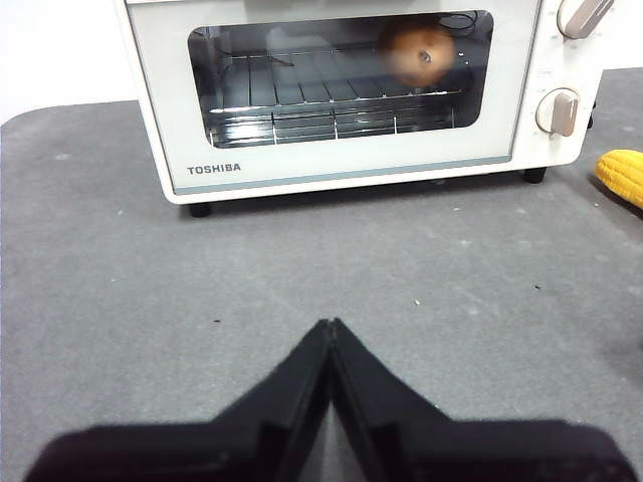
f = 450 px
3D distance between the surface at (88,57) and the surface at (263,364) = 607 mm
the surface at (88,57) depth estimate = 664 mm
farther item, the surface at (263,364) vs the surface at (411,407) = the surface at (263,364)
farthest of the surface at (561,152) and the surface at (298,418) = the surface at (561,152)
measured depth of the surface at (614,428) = 227 mm
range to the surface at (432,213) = 399 mm
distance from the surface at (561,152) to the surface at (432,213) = 124 mm
